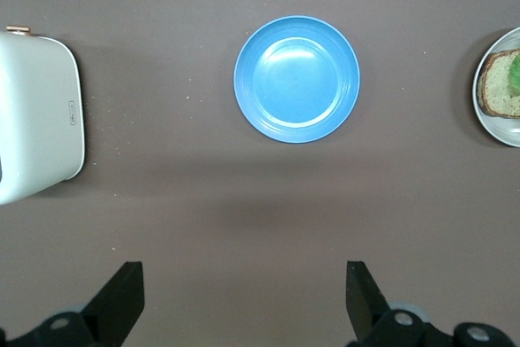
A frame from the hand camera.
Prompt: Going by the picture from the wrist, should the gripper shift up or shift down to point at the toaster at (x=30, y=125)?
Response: up

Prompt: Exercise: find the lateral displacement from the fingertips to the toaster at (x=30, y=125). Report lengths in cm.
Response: left: 29.6 centimetres

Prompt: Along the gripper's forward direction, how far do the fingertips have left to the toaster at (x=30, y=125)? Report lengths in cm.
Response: ~28.0 centimetres

